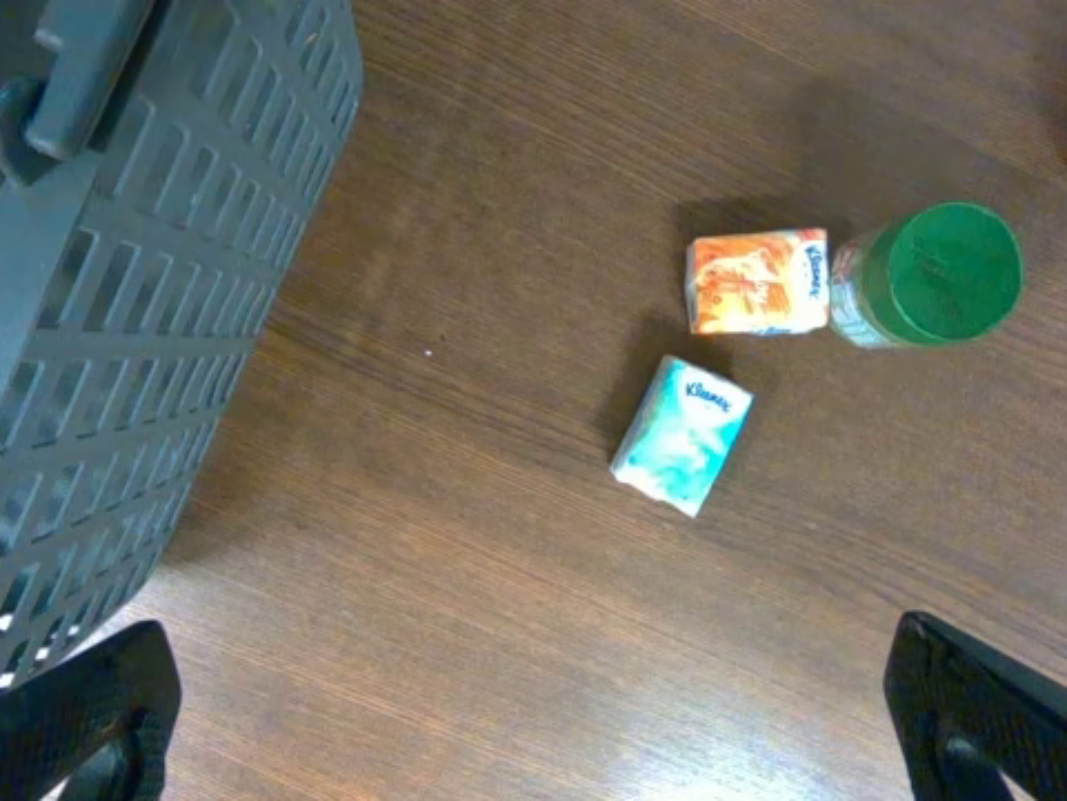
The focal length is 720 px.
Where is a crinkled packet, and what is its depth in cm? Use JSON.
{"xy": [681, 437], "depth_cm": 39.1}
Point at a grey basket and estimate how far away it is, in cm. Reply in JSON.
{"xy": [132, 254], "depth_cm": 21.2}
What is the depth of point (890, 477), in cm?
42.6
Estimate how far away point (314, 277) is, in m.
0.41
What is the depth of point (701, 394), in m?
0.39
